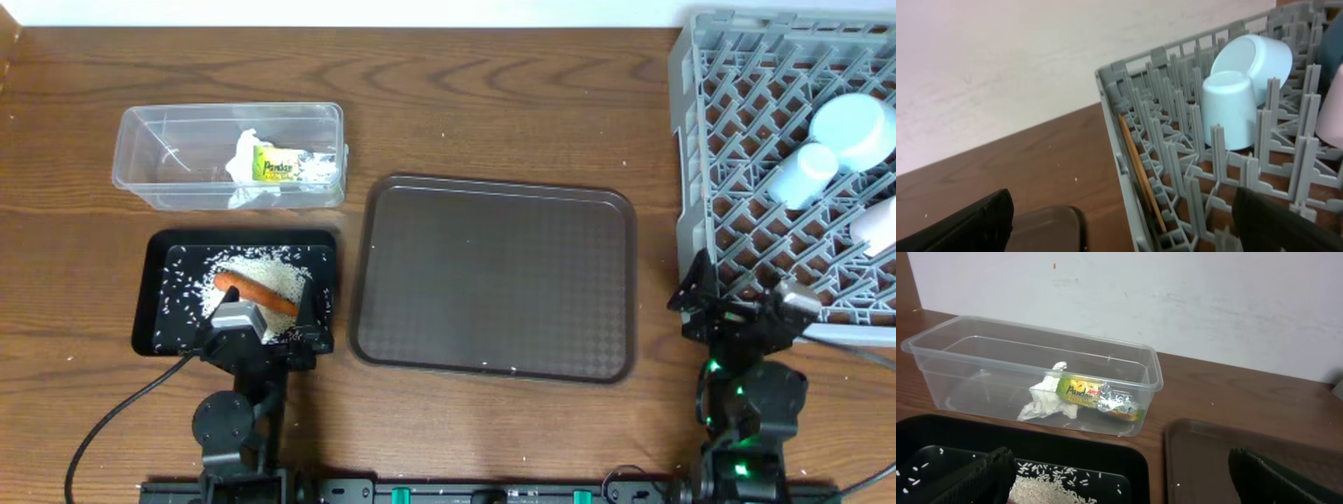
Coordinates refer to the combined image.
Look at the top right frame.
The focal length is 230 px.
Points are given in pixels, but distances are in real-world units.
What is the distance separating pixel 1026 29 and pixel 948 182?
0.367 meters

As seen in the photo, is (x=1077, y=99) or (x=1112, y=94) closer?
(x=1112, y=94)

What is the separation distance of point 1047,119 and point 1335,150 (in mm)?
547

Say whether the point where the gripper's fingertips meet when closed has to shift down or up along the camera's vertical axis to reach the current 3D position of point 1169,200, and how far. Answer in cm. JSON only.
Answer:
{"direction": "down", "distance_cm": 5.5}

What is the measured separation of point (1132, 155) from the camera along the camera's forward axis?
0.343m

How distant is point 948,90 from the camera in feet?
1.679

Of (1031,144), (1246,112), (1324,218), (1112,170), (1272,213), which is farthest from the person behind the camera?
(1031,144)

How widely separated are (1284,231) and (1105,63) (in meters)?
0.527

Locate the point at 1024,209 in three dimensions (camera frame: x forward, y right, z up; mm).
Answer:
(350, -145, -131)

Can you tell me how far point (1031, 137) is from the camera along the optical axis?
543mm

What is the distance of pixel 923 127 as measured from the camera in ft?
1.763

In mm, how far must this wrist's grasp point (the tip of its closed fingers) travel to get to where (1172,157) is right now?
162

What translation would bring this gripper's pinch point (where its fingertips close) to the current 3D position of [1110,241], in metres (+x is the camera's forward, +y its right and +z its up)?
(0.171, -0.008, -0.102)

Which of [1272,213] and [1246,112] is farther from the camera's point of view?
[1246,112]

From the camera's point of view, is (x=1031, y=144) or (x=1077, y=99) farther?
(x=1077, y=99)

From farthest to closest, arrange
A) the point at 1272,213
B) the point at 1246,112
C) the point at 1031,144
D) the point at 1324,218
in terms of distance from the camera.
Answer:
1. the point at 1031,144
2. the point at 1246,112
3. the point at 1324,218
4. the point at 1272,213

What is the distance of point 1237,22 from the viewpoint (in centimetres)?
50.8

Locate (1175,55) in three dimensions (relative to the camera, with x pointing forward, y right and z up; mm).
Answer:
(471, 120, 144)

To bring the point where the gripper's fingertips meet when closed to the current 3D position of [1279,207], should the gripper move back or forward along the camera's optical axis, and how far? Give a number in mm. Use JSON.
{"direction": "back", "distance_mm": 20}

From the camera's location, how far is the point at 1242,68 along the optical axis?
12.89 inches

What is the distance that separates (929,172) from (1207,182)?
24.49 inches

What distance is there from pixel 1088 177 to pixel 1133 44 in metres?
0.344

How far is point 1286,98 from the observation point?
1.195 ft

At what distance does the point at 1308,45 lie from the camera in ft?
1.518

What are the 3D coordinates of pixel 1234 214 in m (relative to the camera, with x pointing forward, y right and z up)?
(0.096, 0.050, -0.038)

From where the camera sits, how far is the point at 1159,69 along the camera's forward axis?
0.511 meters

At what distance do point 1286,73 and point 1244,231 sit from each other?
0.306 metres
